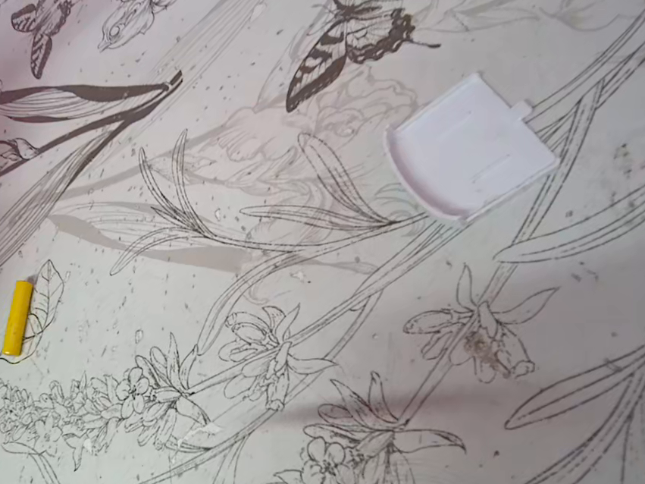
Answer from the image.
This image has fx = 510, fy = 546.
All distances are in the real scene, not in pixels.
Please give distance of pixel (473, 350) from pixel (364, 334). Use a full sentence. The straight-line distance between pixel (473, 350) and pixel (364, 334) is 37 mm.
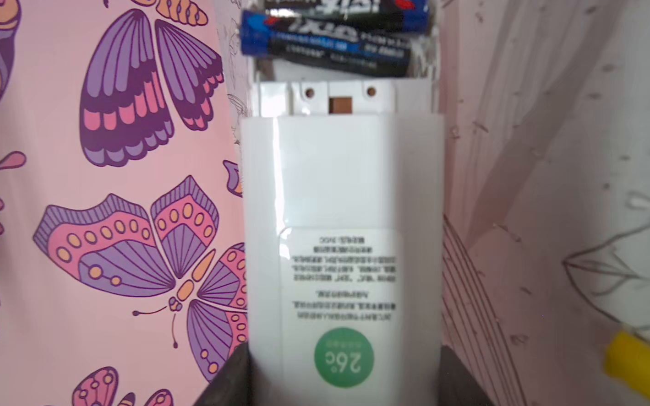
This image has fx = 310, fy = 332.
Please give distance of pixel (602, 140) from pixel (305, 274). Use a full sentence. The straight-line distance between pixel (602, 140) and pixel (305, 274) is 77 mm.
